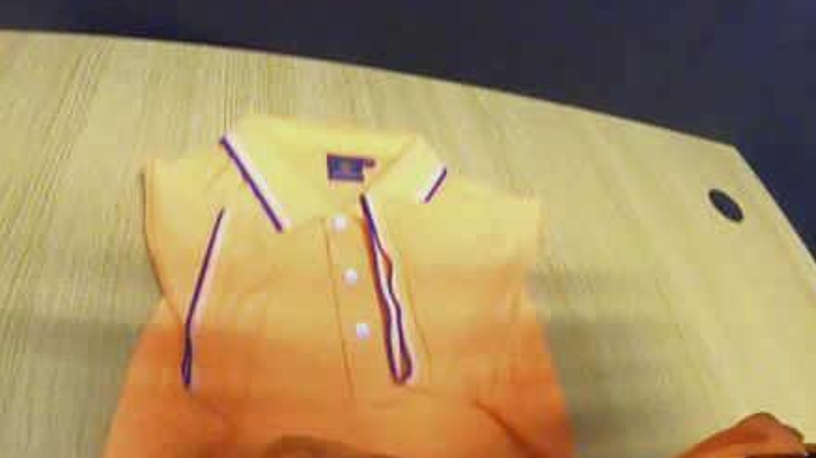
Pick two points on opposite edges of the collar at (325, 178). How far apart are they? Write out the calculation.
Real size: about 16.1 cm
Edges: (236, 167), (436, 193)
Size in pixels = sqrt((436 - 236)^2 + (193 - 167)^2) = 202 px
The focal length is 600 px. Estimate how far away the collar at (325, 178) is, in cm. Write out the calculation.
Distance = focal length * real size / size in pixels = 600 * 16.1 / 202 = 47.8 cm
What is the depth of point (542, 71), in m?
0.582
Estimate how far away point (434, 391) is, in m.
0.350
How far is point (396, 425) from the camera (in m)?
0.330
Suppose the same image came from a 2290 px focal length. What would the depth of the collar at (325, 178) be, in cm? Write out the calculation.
Distance = focal length * real size / size in pixels = 2290 * 16.1 / 202 = 182.5 cm
